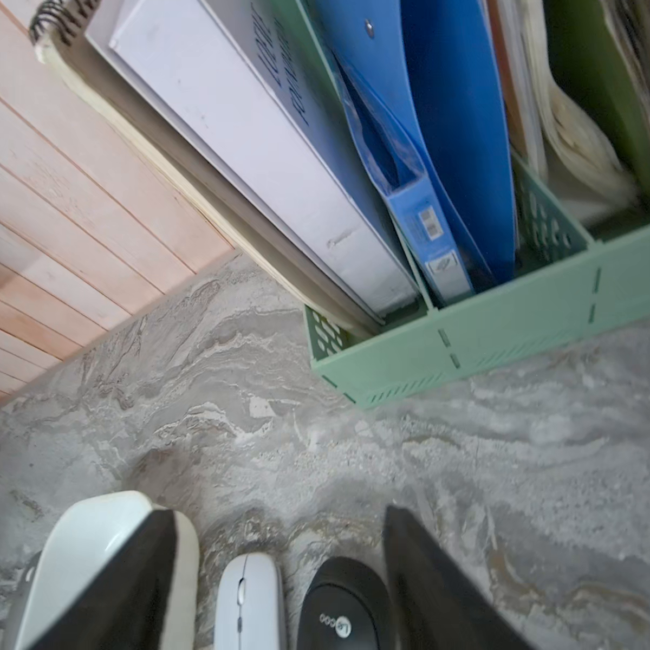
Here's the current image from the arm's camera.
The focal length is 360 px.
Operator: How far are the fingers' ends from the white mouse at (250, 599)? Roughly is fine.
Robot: 23 centimetres
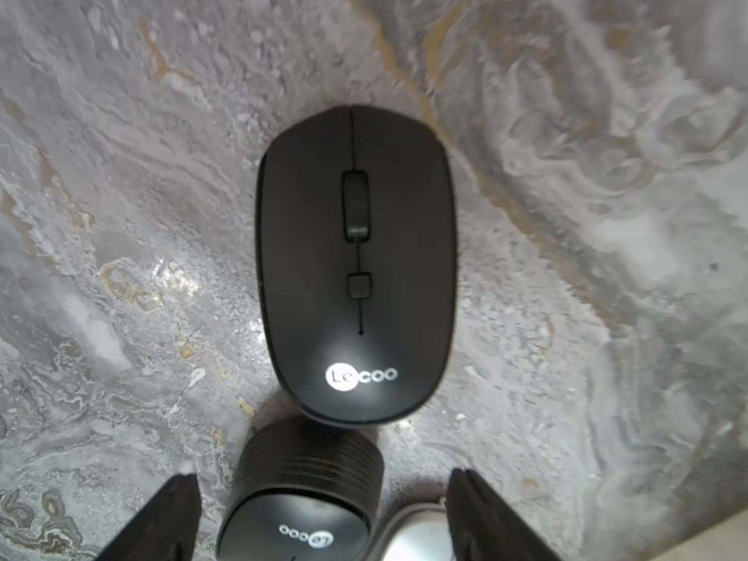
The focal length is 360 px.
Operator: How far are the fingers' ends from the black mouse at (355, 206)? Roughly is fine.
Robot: 7 centimetres
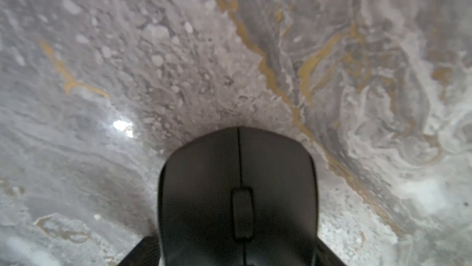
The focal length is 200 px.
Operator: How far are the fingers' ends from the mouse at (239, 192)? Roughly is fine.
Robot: 5 centimetres
